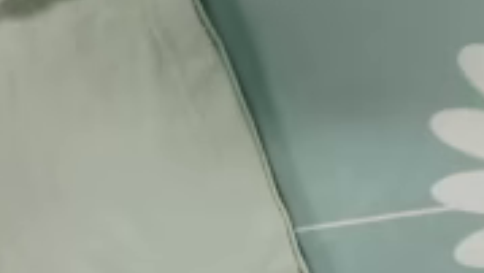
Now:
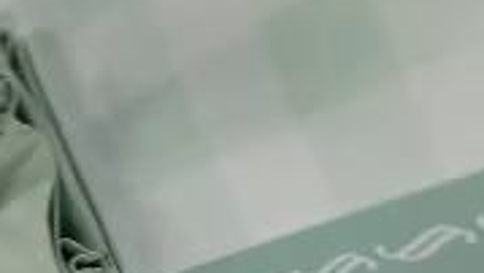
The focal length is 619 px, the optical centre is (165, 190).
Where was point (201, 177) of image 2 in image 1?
out of view
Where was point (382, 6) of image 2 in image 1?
out of view
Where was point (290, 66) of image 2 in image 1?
out of view
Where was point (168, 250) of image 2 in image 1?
out of view
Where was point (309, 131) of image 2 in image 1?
out of view
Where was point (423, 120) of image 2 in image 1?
out of view
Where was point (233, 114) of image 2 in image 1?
out of view
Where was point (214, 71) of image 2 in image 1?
out of view
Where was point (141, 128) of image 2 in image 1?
out of view
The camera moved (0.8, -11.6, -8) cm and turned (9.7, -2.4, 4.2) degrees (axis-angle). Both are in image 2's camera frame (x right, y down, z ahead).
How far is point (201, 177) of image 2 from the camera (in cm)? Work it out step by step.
In image 1: out of view, so can't triangulate
Depth: about 26.7 cm
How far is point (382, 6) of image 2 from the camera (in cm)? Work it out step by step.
In image 1: out of view, so can't triangulate
Depth: about 21.0 cm
